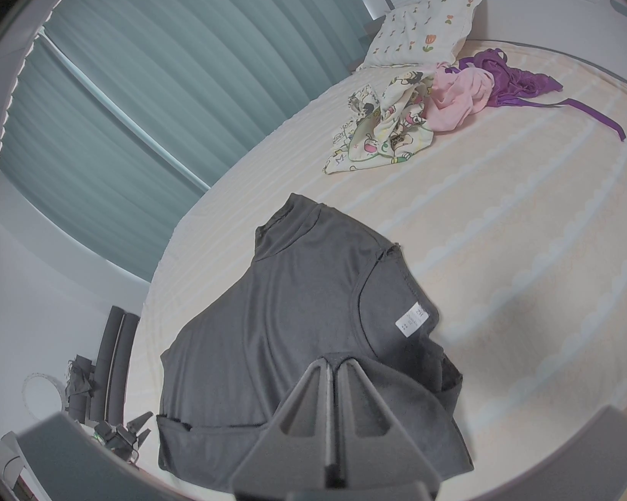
> Distance to the point at column 202, row 331 exceeds distance to the point at column 400, row 83 by how much?
(A) 0.142 m (B) 0.074 m
A
> Distance to the point at column 410, row 313 exceeds distance to the point at column 465, row 353 by how much?
(A) 0.031 m (B) 0.046 m (C) 0.021 m
B
> Distance to the point at column 228, row 161 exceeds distance to the point at column 501, row 178 by how much?
(A) 0.748 m (B) 1.262 m
B
